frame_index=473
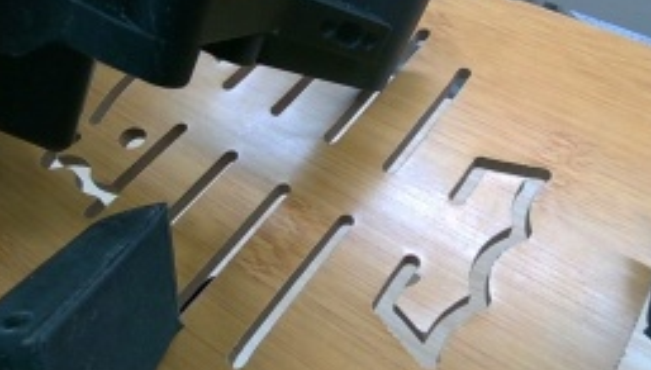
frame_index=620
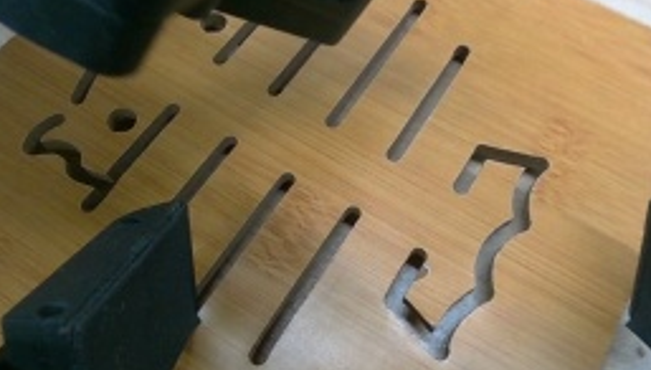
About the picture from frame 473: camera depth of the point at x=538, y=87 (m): 0.11
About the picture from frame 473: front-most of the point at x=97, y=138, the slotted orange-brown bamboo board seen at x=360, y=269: slotted orange-brown bamboo board seen at x=360, y=269
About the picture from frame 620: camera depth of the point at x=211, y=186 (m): 0.12
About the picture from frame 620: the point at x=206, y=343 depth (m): 0.10
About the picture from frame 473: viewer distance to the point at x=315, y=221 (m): 0.10
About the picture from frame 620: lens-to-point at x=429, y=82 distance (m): 0.13
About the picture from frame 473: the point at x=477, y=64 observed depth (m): 0.11
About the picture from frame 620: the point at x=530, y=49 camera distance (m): 0.13
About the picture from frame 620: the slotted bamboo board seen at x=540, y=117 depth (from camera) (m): 0.12
